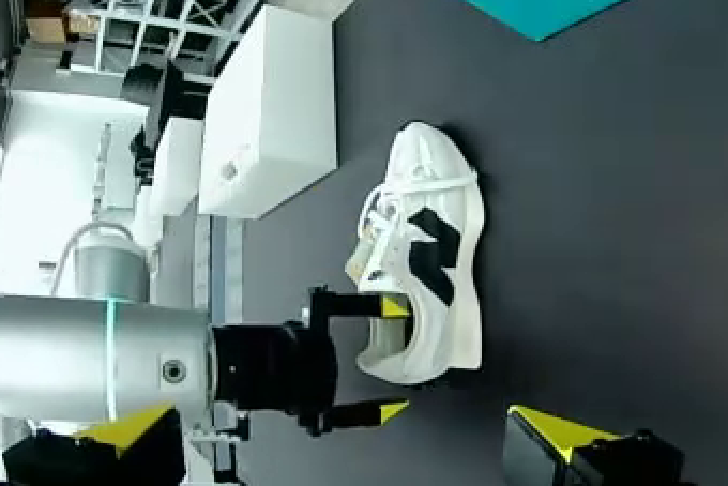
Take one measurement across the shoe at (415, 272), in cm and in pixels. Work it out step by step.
Physical size ≈ 27.9 cm
Edges: (412, 384), (420, 123)
Size in the image = √((420 − 412)² + (384 − 123)²) = 261 px
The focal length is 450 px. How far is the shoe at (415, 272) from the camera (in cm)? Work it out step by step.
Distance from the camera = focal length × physical size ÷ size in the image = 450 × 27.9 ÷ 261 = 48.1 cm
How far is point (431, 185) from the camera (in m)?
0.446
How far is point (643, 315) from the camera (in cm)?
30.1
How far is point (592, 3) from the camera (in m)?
0.322
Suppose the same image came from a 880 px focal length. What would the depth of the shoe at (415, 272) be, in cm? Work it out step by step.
Distance from the camera = focal length × physical size ÷ size in the image = 880 × 27.9 ÷ 261 = 94.1 cm
